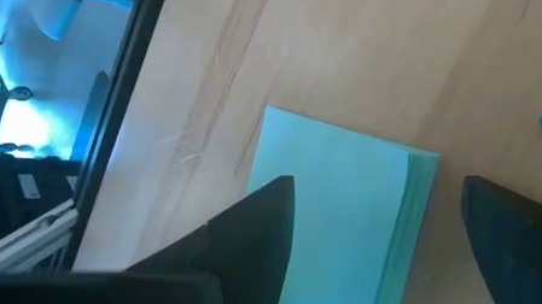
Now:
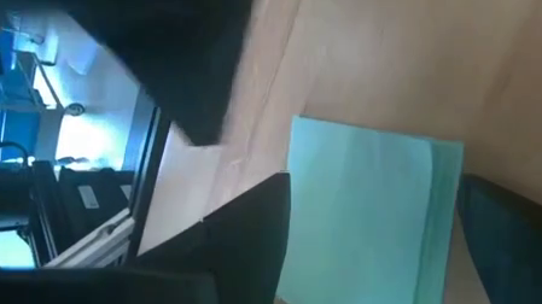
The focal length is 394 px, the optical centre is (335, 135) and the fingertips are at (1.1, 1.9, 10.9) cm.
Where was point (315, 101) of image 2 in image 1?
[277, 96]
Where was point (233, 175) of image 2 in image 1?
[186, 170]
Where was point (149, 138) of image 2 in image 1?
[100, 127]
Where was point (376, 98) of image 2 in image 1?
[335, 97]
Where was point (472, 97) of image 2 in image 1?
[425, 103]
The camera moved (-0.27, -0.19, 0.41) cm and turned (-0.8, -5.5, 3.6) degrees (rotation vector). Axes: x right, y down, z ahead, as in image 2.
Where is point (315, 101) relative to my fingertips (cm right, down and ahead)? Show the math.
In image 1: (277, 96)
Lens distortion: small
Without the rotation = (277, 96) rotated by (0.8, 5.5, -3.6) degrees = (313, 93)
Disparity in y = 93 - 101 = -8 px, too small to triangulate
Estimated depth ~ 16.3 cm
Right of the camera = (x - centre x) * depth / focal length = (315 - 335) * 16.3 / 394 = -0.8 cm
Down from the camera = (y - centre y) * depth / focal length = (101 - 135) * 16.3 / 394 = -1.4 cm
From the fingertips = (right, down, depth) - fingertips = (-0.8, -1.4, 16.3) - (1.1, 1.9, 10.9) = (-1.9, -3.3, 5.4) cm
Between the fingers? no
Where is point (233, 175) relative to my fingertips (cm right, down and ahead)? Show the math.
In image 1: (186, 170)
Lens distortion: small
Without the rotation = (186, 170) rotated by (0.8, 5.5, -3.6) degrees = (230, 171)
Disparity in y = 171 - 175 = -4 px, too small to triangulate
Estimated depth ~ 20.4 cm
Right of the camera = (x - centre x) * depth / focal length = (233 - 335) * 20.4 / 394 = -5.3 cm
Down from the camera = (y - centre y) * depth / focal length = (175 - 135) * 20.4 / 394 = 2.1 cm
From the fingertips = (right, down, depth) - fingertips = (-5.3, 2.1, 20.4) - (1.1, 1.9, 10.9) = (-6.4, 0.2, 9.5) cm
Between the fingers? no
